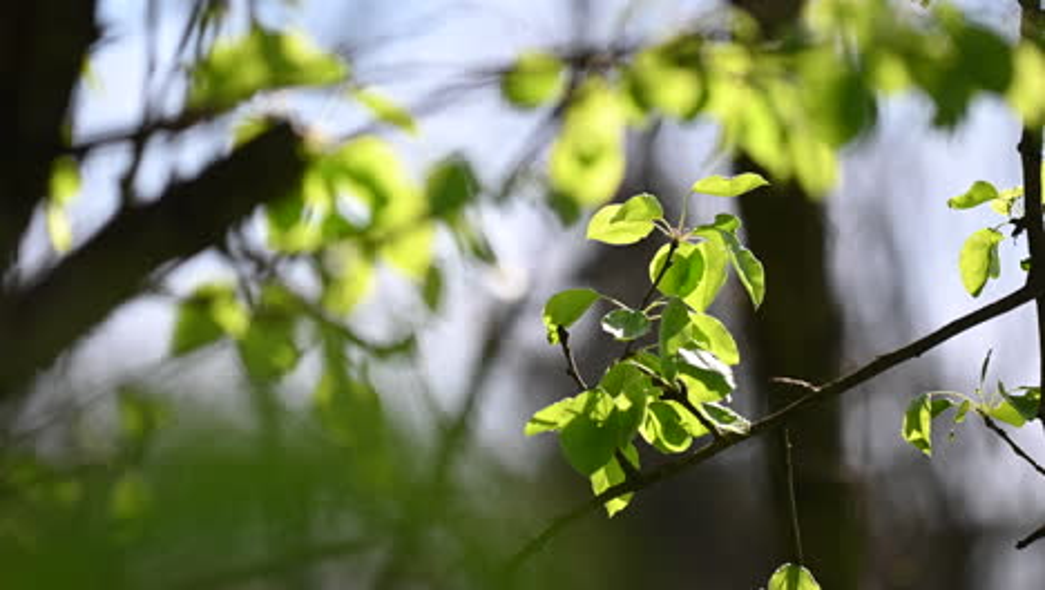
The estimated depth of the backlit leaf at pixel column 626, row 220 from the camera is 74.2 cm.
